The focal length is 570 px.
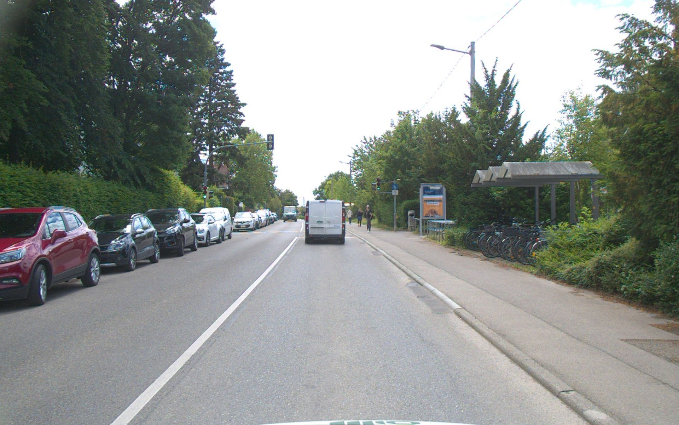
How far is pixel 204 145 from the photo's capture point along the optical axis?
75.5 m

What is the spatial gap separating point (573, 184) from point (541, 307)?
12822 millimetres

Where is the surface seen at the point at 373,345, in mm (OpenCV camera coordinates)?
(324, 1479, 6481)

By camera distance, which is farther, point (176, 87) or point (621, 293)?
point (176, 87)

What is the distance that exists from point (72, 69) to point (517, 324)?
2110 cm

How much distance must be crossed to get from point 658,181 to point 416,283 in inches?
209

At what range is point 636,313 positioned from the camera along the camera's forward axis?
326 inches

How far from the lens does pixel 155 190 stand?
102ft

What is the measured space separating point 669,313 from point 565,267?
3810 mm

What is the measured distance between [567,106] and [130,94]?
873 inches

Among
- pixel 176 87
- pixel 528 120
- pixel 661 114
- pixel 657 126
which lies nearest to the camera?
pixel 657 126

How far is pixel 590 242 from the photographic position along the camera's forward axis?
1256cm

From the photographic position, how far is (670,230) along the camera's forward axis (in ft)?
26.9

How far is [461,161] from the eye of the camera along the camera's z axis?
22.3m

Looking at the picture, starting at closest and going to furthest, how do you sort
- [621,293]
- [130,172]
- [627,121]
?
1. [627,121]
2. [621,293]
3. [130,172]

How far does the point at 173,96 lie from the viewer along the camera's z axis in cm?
2771

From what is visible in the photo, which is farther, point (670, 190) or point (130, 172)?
point (130, 172)

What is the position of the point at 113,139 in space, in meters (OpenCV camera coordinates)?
(-11.83, -3.37, 29.14)

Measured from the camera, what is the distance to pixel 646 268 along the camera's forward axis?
9191 mm

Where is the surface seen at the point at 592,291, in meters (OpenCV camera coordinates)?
(4.48, 1.43, 10.35)

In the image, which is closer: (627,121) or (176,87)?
(627,121)

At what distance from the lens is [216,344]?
6.49 metres

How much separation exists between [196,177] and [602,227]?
66.6m
